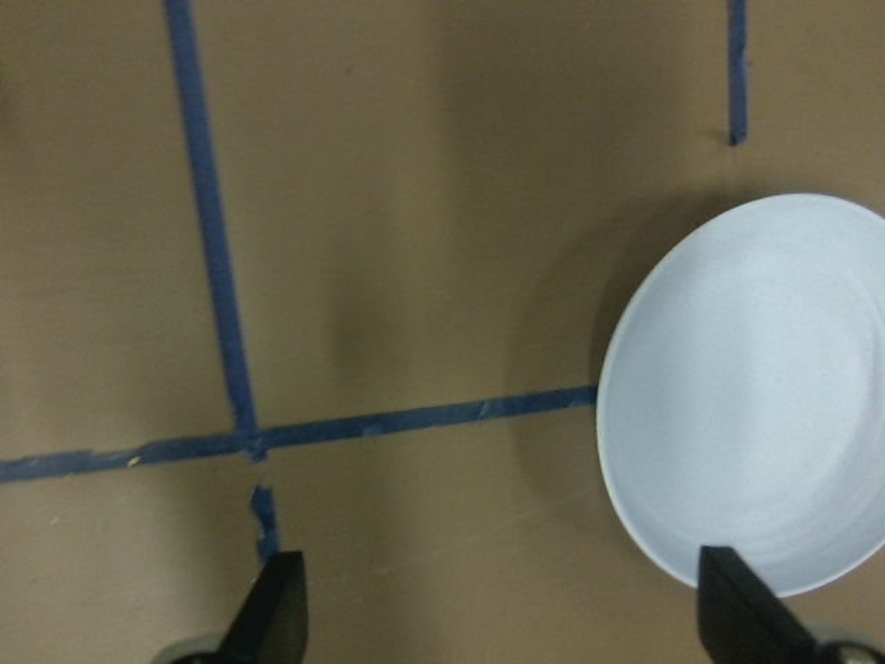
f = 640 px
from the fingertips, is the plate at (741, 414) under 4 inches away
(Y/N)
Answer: N
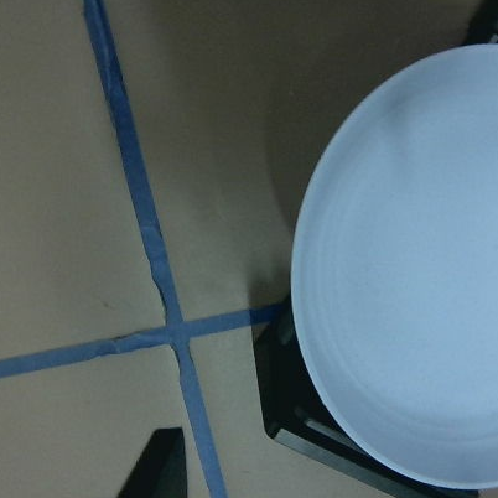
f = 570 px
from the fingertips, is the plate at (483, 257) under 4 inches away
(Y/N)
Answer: N
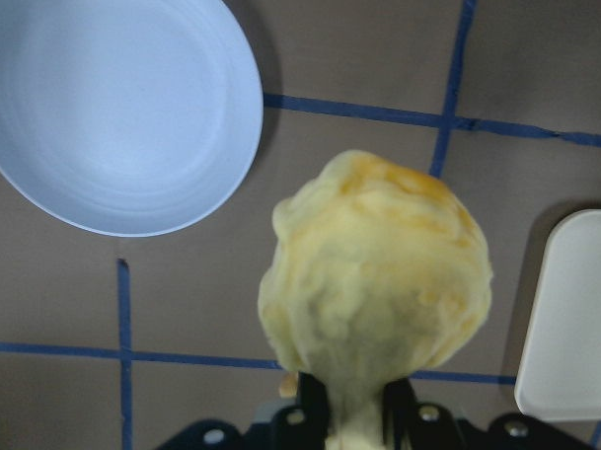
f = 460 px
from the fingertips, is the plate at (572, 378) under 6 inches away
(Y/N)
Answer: N
